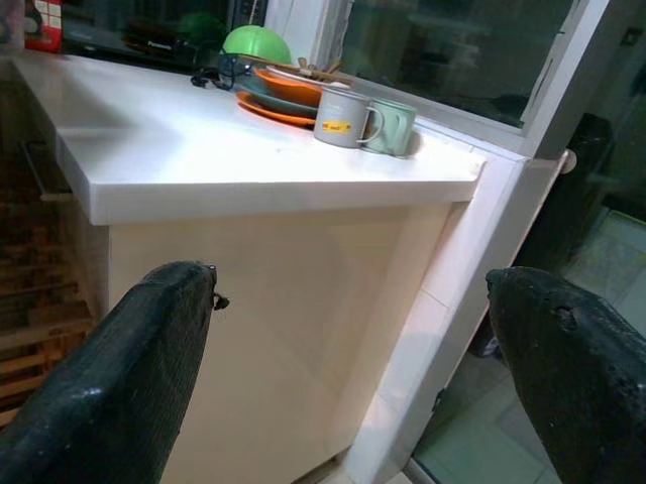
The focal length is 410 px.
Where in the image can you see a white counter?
[233, 161]

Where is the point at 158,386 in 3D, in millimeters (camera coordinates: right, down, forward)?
(-27, 25, 68)

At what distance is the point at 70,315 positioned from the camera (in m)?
0.469

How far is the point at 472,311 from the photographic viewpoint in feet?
2.702

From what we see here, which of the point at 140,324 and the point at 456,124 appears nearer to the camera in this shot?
the point at 140,324

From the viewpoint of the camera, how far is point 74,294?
19.75 inches

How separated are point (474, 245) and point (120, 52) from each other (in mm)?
911

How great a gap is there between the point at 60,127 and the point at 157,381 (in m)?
0.474

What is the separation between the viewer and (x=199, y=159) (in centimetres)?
44.4

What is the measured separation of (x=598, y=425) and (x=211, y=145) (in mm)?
497

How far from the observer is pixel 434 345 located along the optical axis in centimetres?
80.4

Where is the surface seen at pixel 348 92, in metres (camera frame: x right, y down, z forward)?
(0.041, -0.243, 0.682)

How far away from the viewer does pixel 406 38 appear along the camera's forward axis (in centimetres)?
99.1

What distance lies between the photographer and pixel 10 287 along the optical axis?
19.05 inches

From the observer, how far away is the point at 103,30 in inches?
36.94

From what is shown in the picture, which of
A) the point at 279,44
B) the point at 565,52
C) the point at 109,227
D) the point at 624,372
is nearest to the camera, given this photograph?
the point at 624,372

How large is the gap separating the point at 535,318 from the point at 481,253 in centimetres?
68.5

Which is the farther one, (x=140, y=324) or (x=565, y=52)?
(x=565, y=52)
